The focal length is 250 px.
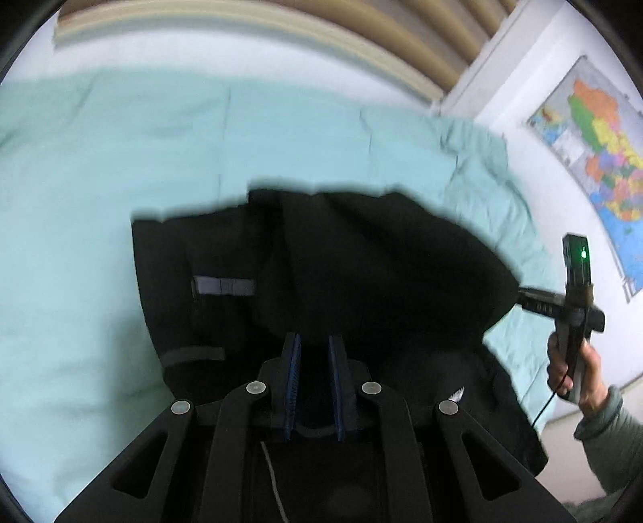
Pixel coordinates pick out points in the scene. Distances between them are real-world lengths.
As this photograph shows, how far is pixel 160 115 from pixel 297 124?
1.000 ft

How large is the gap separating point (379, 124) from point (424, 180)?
21.7cm

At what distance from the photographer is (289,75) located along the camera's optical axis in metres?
0.57

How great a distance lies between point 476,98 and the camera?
675 mm

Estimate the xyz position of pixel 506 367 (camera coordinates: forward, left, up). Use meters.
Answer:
(0.405, -0.427, -0.213)

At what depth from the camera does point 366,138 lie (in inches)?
22.84

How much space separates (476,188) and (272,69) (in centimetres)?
72.9

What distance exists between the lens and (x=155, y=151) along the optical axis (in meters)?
0.29

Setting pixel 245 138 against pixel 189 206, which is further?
pixel 245 138

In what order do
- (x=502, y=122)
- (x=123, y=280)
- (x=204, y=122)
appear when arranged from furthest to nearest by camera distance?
(x=502, y=122)
(x=204, y=122)
(x=123, y=280)

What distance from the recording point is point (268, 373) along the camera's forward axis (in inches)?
3.33

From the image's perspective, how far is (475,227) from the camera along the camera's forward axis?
23.30 inches

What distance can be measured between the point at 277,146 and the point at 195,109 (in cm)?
20.8

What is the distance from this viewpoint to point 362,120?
1.971 feet

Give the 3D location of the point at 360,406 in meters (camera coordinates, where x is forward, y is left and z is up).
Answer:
(0.071, -0.014, -0.043)

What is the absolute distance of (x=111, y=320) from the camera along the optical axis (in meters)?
0.16

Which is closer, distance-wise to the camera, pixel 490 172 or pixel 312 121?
pixel 312 121
